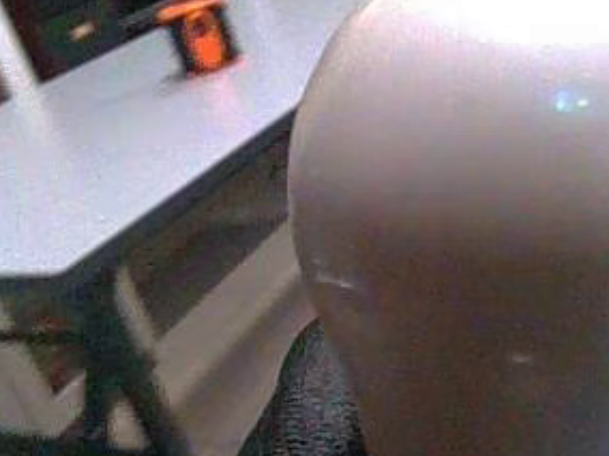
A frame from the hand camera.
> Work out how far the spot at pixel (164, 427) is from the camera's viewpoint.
68.5 centimetres
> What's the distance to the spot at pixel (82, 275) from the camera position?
58.5 centimetres
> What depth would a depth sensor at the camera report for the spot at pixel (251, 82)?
90.0 centimetres
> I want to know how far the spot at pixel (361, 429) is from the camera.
6.2 centimetres
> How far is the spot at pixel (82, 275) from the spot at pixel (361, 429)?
54.4 centimetres
